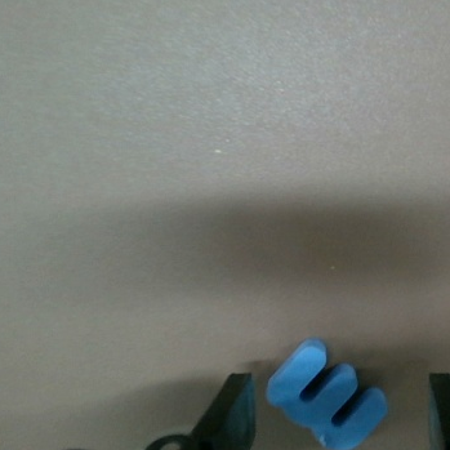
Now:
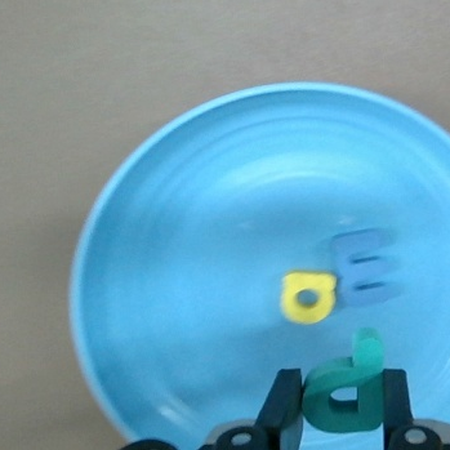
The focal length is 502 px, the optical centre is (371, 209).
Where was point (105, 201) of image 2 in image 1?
out of view
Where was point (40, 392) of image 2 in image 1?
out of view
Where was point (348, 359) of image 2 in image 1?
moved
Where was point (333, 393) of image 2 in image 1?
moved
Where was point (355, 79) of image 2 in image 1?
out of view
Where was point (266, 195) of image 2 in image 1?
out of view
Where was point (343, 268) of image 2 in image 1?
out of view
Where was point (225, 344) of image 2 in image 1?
out of view
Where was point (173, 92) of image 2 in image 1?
out of view
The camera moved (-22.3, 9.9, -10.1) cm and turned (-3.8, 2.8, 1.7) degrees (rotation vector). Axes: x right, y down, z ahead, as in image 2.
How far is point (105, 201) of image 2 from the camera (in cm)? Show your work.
In image 1: out of view, so can't triangulate
Depth by eye ≈ 19.9 cm
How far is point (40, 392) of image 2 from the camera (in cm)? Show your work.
In image 1: out of view, so can't triangulate
Depth by eye ≈ 23.3 cm
